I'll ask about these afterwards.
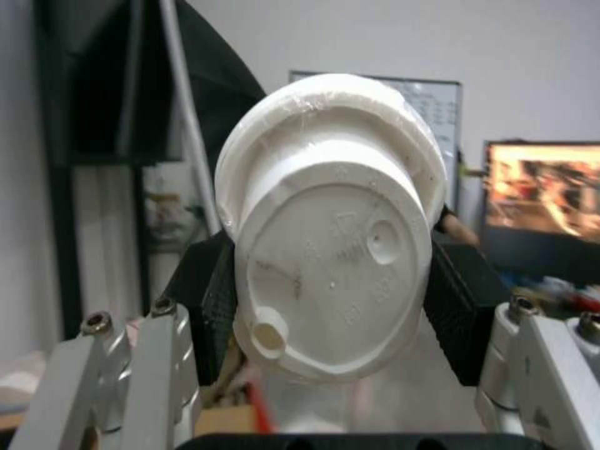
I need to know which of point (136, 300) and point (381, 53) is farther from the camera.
point (381, 53)

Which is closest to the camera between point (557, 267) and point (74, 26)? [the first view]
point (74, 26)

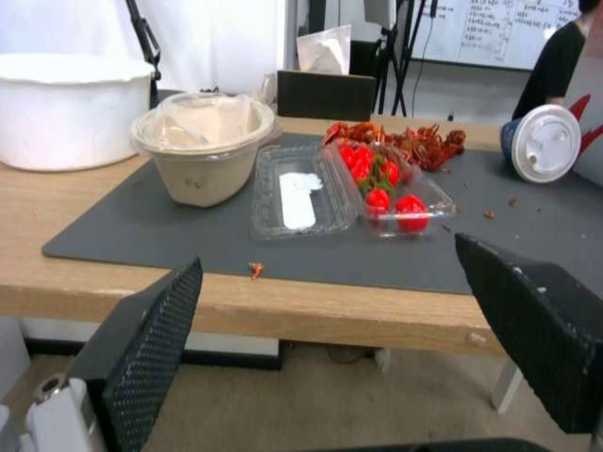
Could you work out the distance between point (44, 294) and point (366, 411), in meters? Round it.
approximately 1.04m

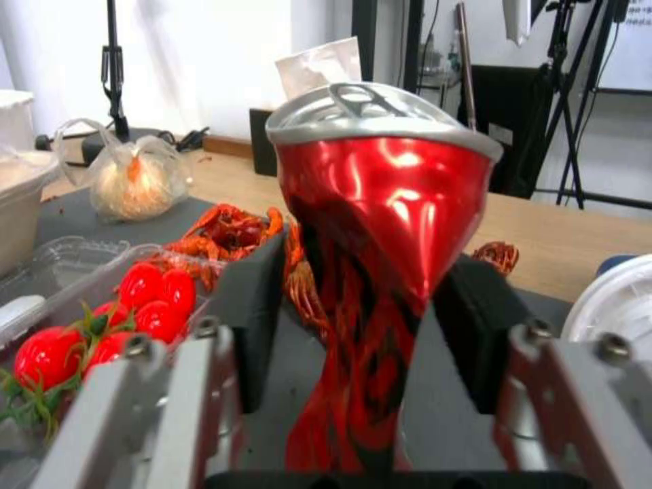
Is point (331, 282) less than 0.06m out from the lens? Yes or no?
no

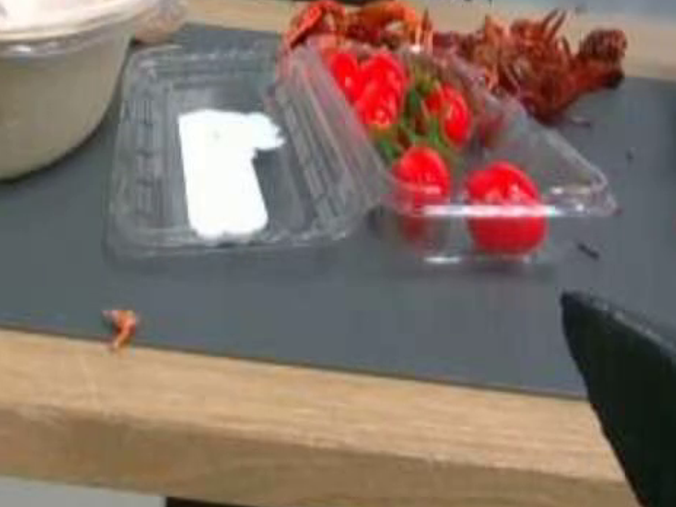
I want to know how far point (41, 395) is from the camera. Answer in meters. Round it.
approximately 0.20m

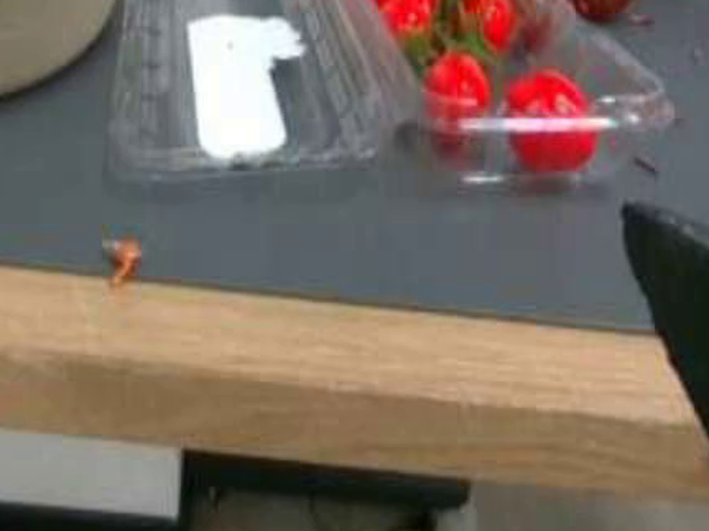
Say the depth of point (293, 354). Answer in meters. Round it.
approximately 0.22m

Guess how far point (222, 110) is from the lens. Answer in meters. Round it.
approximately 0.32m

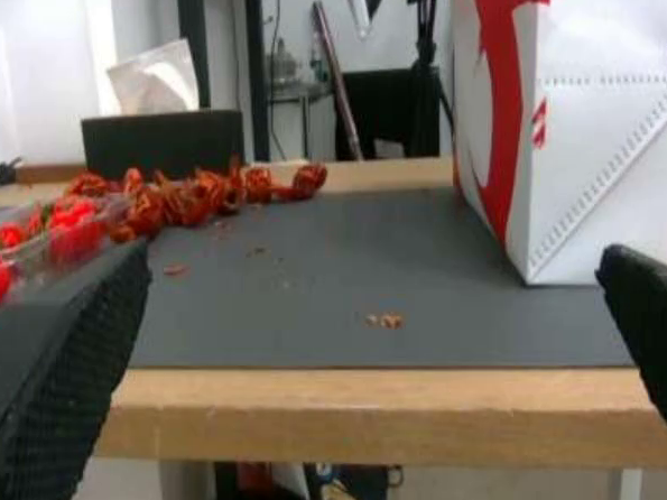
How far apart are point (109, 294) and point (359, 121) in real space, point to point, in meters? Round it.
approximately 2.79m

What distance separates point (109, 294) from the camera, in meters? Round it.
approximately 0.10m

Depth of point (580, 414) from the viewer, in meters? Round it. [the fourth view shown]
approximately 0.24m

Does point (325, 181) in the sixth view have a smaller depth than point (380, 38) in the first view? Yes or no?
yes

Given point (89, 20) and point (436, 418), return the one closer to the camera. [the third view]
point (436, 418)

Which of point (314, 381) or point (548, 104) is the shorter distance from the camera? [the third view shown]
point (314, 381)

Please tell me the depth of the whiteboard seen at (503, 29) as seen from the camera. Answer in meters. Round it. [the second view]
approximately 2.26m

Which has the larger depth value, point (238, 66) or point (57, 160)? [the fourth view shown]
point (238, 66)

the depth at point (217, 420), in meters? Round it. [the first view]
approximately 0.62m

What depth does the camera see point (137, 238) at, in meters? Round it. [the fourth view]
approximately 0.27m

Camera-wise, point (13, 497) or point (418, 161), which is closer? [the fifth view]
point (418, 161)

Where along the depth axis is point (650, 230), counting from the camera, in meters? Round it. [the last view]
approximately 0.33m

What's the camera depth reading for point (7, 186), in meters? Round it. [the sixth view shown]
approximately 0.88m

